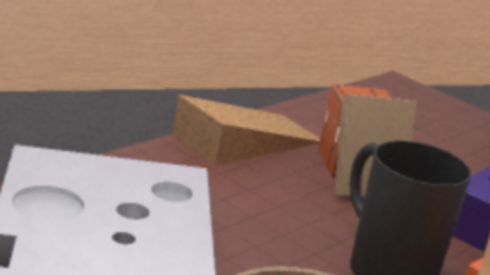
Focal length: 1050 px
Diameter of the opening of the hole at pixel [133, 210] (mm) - 25 millimeters
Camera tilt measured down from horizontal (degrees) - 24 deg
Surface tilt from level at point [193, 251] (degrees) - 0 deg
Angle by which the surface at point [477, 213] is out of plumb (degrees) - 0 deg
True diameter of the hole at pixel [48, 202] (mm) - 52 millimeters
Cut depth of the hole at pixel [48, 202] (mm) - 5 millimeters
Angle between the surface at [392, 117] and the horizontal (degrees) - 65 deg
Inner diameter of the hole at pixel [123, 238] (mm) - 17 millimeters
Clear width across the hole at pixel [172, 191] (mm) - 33 millimeters
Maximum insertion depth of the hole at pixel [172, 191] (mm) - 8 millimeters
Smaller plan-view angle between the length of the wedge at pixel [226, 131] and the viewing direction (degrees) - 46 deg
